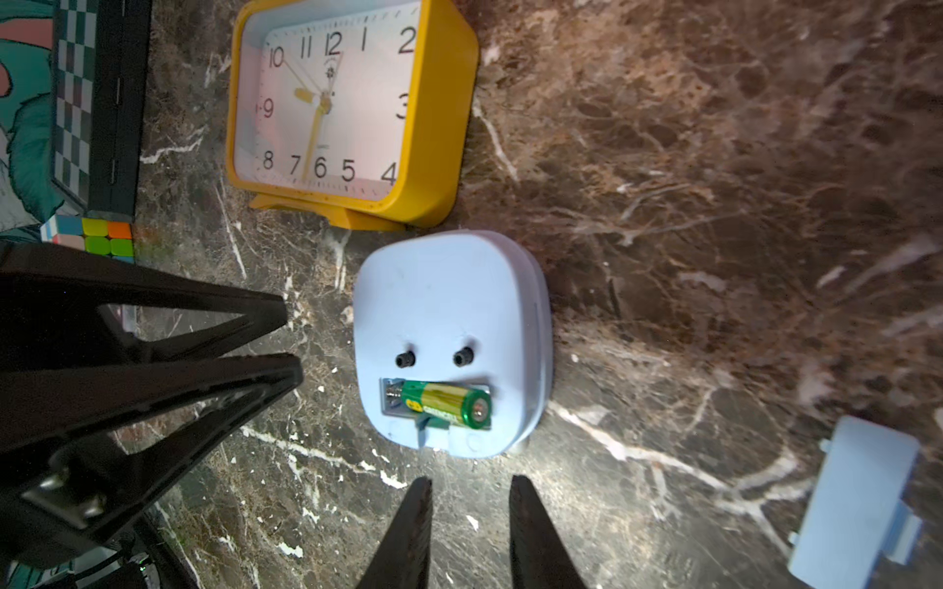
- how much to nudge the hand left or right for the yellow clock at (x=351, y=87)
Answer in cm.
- About 6.1 centimeters to the left.
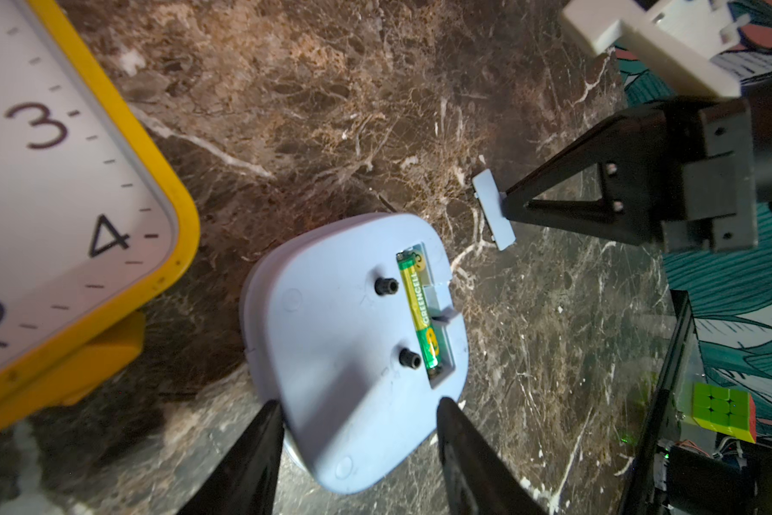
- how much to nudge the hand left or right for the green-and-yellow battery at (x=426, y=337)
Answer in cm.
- About 2.9 centimeters to the right.
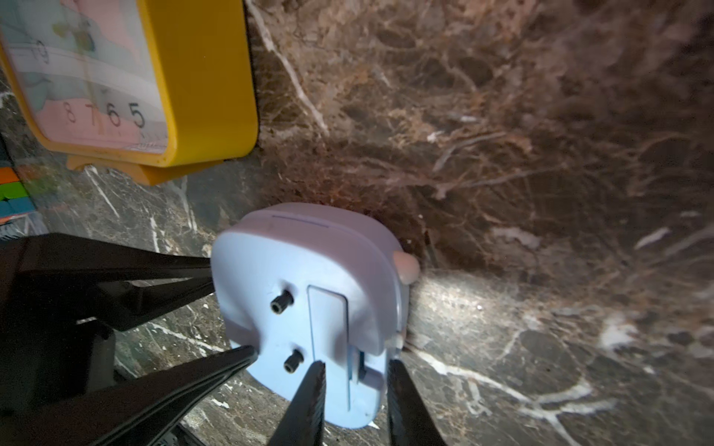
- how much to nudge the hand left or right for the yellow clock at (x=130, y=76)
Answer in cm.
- About 10.4 centimeters to the left.
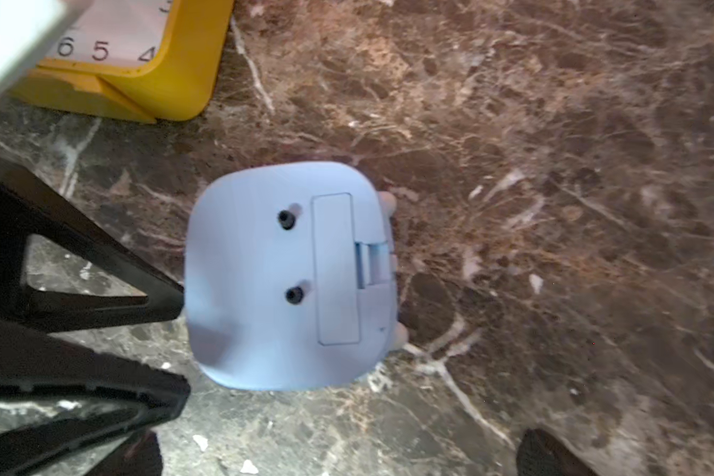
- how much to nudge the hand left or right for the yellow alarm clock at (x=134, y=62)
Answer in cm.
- About 10.8 centimeters to the left.
